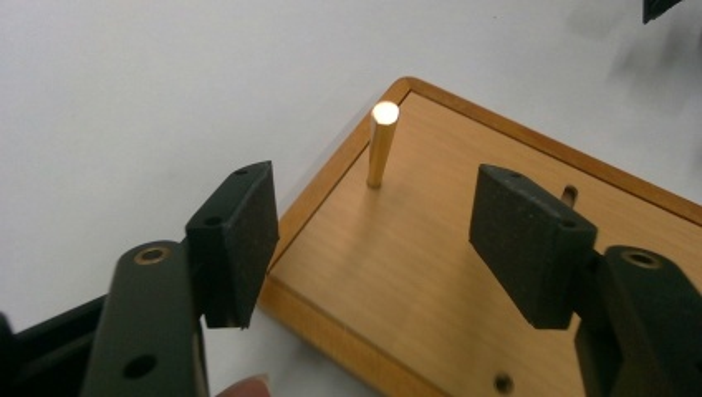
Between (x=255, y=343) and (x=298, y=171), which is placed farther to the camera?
(x=298, y=171)

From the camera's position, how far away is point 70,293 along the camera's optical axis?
130 millimetres

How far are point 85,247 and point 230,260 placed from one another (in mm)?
104

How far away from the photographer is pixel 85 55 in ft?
0.633

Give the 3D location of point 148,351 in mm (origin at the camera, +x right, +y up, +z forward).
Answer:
(-28, -21, 48)

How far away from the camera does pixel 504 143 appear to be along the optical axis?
0.147m

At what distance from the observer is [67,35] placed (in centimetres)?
20.0

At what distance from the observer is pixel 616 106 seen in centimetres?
19.2

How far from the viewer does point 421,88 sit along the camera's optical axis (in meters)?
0.160

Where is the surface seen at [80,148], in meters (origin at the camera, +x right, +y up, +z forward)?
(-0.124, 0.023, 0.163)

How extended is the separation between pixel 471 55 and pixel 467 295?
5.89 inches

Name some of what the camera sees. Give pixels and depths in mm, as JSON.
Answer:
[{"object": "upright brass peg", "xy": [381, 144], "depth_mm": 113}]

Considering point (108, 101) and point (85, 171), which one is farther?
point (108, 101)

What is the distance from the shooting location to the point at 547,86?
7.75 inches

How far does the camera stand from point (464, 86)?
0.194m

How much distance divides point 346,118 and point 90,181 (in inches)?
4.65

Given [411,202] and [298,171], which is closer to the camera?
[411,202]

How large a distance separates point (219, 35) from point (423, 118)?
13.3 centimetres
